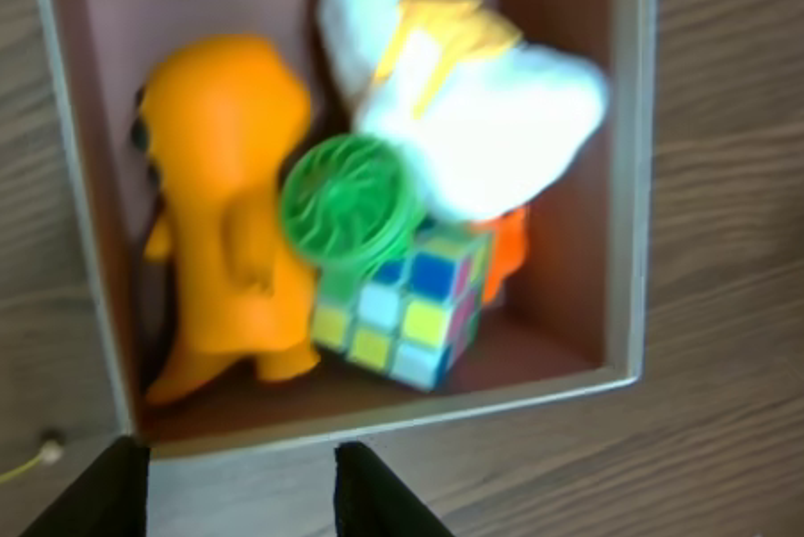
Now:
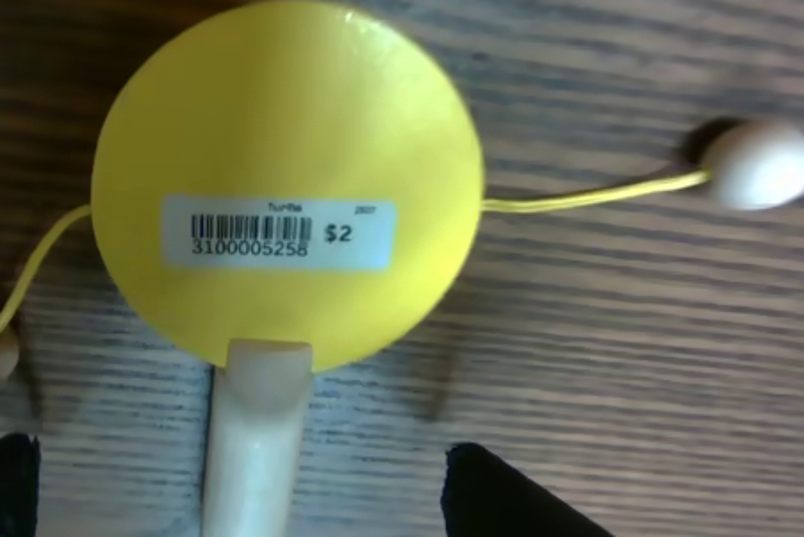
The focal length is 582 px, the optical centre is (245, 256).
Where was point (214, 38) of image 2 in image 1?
out of view
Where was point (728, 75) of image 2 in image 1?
[38, 428]
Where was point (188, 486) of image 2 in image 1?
out of view
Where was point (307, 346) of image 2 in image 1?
out of view
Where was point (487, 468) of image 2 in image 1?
on the gripper
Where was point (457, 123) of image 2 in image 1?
out of view
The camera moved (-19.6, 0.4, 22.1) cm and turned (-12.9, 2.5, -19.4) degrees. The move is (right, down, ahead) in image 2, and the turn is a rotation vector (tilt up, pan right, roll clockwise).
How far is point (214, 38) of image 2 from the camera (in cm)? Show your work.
Match in image 1: out of view, so can't triangulate
Depth by eye: about 6.6 cm
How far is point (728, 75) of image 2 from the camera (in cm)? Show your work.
Match in image 1: (38, 428)
Lens distortion: small
With the camera's turn undone = (38, 428) rotated by (12.9, -2.5, 19.4) degrees = (-8, 216)
Shift in x = -8 - 728 = -736 px
Pixels from centre = -8 - 245 = -253 px
Depth = (focal length * move right - pixels from centre * move ahead) / shift = (582 * (-19.6) - (-253) * 22.1) / (-736) = (-11407.2 - (-5591.3)) / (-736) = -5815.9 / (-736) = 7.9 cm
